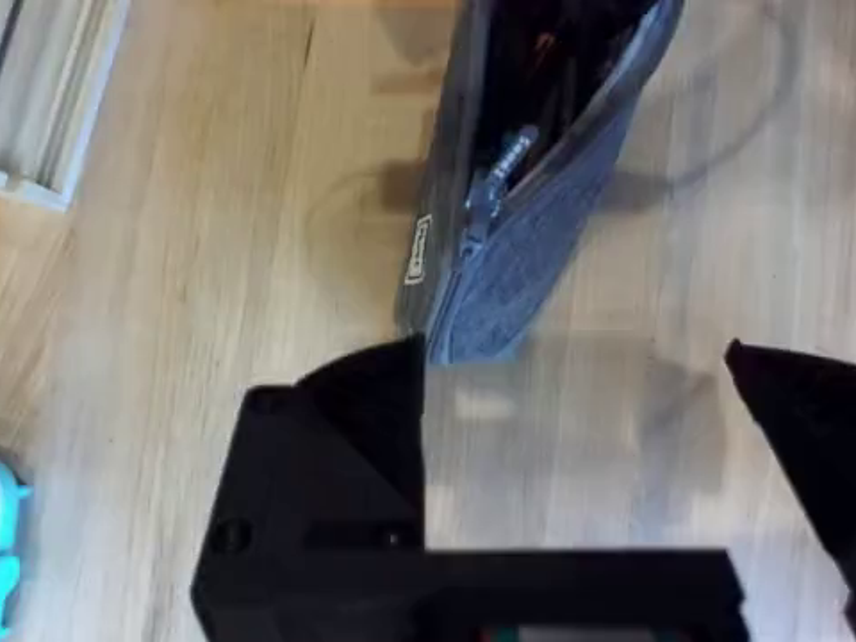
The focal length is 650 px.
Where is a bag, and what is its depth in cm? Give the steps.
Pixel: (553, 59)
Edges: (437, 128), (597, 199)
Size in pixels = sqrt((597 - 437)^2 + (199 - 128)^2) = 175 px
Real size: about 9.1 cm
Distance = focal length * real size / size in pixels = 650 * 9.1 / 175 = 33.8 cm
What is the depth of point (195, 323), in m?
0.41
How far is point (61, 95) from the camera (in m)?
0.42
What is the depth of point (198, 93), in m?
0.42
